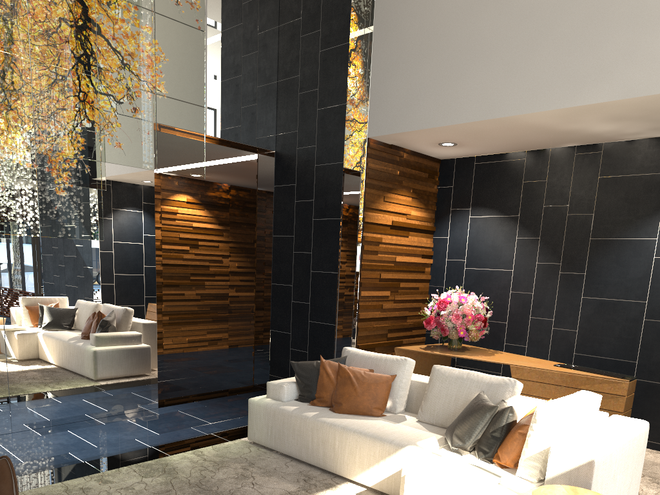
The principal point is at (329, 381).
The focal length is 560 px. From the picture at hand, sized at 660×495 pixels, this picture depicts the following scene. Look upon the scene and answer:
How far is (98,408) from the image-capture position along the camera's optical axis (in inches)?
211

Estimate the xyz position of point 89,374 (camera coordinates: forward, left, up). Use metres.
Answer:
(5.24, 2.27, 0.06)

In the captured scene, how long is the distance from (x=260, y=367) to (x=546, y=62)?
14.3 feet

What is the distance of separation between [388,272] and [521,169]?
5.59 ft

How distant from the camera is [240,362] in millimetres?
8664

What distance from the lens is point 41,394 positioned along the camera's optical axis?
496 centimetres

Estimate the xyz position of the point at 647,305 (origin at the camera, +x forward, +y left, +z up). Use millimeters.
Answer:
(5107, -2917, 697)

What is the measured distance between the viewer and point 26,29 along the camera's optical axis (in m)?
3.60

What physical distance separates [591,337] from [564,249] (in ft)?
3.02

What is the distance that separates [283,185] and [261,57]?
4.35 ft

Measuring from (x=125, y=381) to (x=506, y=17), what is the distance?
4.62 m

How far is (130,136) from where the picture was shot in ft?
13.8

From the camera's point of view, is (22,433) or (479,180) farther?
(479,180)

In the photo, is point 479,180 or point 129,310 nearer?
point 129,310

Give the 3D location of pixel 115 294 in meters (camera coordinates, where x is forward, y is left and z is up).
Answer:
(5.29, 2.04, 0.83)

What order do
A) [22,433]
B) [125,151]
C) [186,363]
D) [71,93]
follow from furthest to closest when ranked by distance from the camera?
[186,363]
[22,433]
[125,151]
[71,93]

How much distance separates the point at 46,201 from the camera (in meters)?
3.87

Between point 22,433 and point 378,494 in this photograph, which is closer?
point 378,494

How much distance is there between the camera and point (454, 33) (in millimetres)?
4717

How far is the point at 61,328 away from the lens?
4.98 m

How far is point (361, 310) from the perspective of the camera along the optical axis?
584cm

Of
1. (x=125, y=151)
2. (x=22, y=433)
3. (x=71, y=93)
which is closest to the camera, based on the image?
(x=71, y=93)

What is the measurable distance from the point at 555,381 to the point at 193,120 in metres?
3.80
